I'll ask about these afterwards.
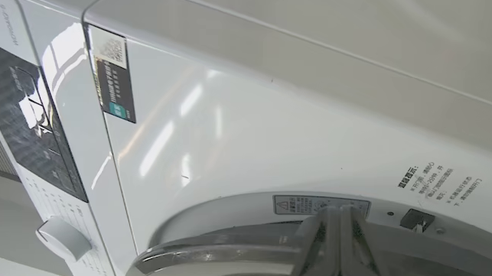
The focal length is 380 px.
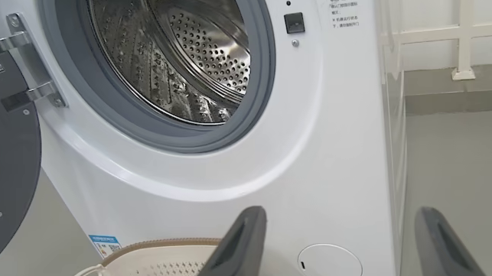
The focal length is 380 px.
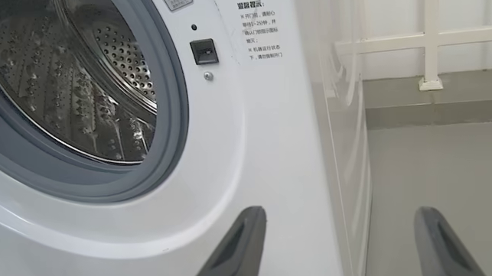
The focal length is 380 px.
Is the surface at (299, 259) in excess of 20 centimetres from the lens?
Yep.
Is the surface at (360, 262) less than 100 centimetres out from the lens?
Yep.
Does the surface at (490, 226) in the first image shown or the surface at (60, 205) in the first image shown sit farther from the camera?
surface at (60, 205) in the first image shown
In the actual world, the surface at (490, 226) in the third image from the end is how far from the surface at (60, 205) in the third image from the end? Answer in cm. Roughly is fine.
38
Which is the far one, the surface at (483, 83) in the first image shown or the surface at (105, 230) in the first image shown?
surface at (105, 230) in the first image shown
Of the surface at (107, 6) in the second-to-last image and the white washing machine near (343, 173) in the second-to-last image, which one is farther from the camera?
surface at (107, 6) in the second-to-last image
